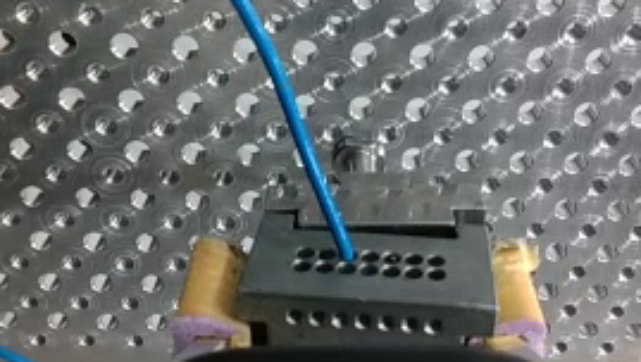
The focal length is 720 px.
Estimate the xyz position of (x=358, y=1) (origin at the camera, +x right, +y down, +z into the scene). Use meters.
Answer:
(0.012, -0.059, 0.232)

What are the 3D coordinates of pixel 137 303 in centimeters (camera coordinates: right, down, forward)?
(-7.6, 5.1, 30.3)

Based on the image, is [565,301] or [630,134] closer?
[630,134]

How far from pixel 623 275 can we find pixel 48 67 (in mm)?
232

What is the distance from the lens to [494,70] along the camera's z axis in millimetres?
244

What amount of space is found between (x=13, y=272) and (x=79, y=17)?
11.3 centimetres

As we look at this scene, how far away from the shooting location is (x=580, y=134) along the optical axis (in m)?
0.256

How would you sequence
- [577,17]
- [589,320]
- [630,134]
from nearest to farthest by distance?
[577,17]
[630,134]
[589,320]

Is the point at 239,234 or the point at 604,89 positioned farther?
the point at 239,234

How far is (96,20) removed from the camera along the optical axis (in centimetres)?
23.9

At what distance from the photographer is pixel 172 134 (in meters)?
0.259

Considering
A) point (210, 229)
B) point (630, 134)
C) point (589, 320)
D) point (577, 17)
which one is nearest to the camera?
point (577, 17)

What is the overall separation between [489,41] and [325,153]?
0.231 feet

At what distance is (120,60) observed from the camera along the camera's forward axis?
9.63 inches

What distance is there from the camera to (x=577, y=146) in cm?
25.8

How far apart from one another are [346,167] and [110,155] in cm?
8.6

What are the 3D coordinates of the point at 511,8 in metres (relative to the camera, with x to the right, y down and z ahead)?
(0.063, -0.057, 0.232)

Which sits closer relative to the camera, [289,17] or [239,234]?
[289,17]

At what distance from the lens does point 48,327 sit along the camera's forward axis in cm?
30.7

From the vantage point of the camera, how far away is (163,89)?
249 mm

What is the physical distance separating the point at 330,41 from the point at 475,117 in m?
0.059

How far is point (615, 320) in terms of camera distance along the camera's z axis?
0.300 meters

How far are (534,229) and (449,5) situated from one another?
0.327ft
